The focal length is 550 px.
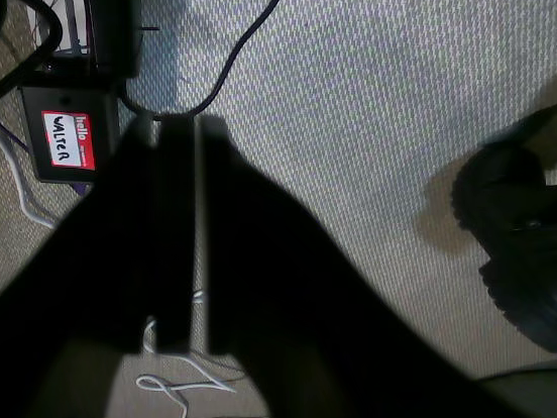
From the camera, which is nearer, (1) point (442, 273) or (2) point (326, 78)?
(2) point (326, 78)

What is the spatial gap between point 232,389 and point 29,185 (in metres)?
0.596

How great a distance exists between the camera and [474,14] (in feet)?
1.981

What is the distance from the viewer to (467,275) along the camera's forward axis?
895 mm

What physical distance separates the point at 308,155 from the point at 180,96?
0.181m

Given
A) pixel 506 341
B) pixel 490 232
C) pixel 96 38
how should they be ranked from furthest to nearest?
1. pixel 506 341
2. pixel 490 232
3. pixel 96 38

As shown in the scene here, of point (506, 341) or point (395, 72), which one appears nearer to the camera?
point (395, 72)

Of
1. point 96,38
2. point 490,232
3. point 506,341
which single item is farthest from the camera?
point 506,341

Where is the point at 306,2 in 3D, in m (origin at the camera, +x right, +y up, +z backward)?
(0.026, 0.212, -0.577)

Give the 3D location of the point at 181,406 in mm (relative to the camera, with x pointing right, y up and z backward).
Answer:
(-203, -406, -1126)

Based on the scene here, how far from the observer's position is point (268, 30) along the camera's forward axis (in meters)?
0.595

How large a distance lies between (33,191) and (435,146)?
1.726 ft

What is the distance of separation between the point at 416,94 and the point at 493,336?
1.760 ft

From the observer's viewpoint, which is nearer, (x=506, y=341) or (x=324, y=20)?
(x=324, y=20)

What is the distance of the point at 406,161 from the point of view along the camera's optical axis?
2.404ft

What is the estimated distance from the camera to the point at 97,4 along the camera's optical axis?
481 mm

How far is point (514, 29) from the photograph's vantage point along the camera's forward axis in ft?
2.036

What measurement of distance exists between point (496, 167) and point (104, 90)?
47.6cm

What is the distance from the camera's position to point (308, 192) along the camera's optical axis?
756 millimetres

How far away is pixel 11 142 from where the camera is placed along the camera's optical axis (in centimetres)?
65.8

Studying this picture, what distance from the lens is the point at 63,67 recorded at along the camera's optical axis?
0.517 meters

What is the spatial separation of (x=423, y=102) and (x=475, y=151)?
10.8 cm

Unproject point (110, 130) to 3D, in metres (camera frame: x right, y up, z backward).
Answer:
(-0.173, 0.080, -0.546)
